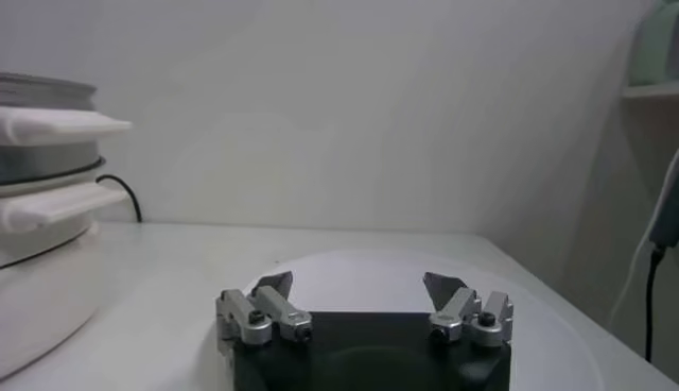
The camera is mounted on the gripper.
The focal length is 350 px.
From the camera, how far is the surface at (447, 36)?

Depth: 56.9 centimetres.

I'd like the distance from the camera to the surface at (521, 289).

About 38.6 centimetres.

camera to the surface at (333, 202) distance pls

About 63.1 centimetres.

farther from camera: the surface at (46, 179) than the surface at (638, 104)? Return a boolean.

False

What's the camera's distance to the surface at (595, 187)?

I'd estimate 64.9 centimetres.

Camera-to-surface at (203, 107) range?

It's roughly 58.3 centimetres from the lens.

